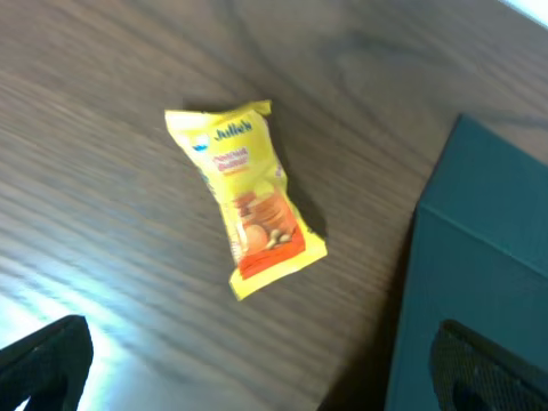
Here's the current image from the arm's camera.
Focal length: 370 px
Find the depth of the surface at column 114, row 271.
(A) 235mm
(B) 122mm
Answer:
A
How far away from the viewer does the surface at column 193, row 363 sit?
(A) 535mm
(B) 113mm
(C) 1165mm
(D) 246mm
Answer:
D
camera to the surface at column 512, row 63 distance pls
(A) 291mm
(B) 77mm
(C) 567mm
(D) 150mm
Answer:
A
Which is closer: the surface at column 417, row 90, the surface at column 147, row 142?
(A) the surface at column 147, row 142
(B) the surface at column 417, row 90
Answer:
A
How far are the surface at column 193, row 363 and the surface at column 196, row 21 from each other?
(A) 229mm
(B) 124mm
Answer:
A
